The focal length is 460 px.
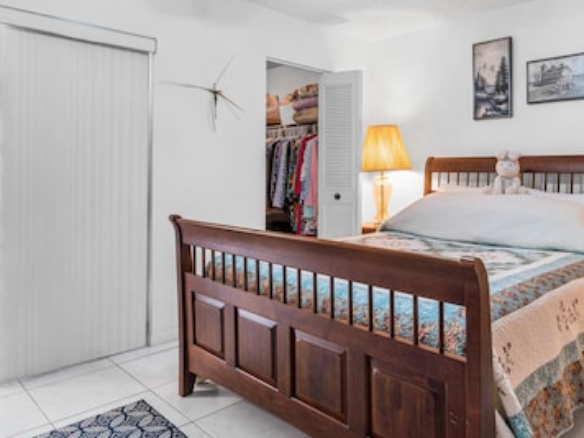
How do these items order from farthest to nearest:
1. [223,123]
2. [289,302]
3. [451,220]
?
[223,123], [451,220], [289,302]

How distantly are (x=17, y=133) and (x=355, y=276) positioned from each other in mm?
2201

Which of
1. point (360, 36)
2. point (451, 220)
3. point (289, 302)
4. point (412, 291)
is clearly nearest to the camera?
point (412, 291)

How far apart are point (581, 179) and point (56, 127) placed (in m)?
3.46

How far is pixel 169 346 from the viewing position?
3.38 meters

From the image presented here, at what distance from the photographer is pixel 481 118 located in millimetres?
3626

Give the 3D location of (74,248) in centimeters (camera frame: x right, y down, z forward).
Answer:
(-131, 17, 302)

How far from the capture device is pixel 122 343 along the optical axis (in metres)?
3.27

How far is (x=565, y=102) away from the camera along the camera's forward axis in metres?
3.16

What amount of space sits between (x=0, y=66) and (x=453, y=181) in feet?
10.6

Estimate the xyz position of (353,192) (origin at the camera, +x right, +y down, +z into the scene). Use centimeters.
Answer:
(56, -24, 409)

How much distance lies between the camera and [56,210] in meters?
2.94

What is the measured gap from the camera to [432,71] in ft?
12.9

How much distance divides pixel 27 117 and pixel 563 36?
11.7 ft

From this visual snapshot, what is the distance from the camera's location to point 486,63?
3.53m

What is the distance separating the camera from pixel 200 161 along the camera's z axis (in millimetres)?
3469

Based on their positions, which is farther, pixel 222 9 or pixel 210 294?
pixel 222 9

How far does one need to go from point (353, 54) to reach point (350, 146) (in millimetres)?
993

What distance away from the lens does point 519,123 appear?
11.2ft

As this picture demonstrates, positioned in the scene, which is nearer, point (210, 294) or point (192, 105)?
point (210, 294)

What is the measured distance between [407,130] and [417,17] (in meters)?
1.00

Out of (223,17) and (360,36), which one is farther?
(360,36)

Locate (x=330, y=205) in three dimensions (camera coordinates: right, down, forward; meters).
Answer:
(0.37, -0.13, 4.25)
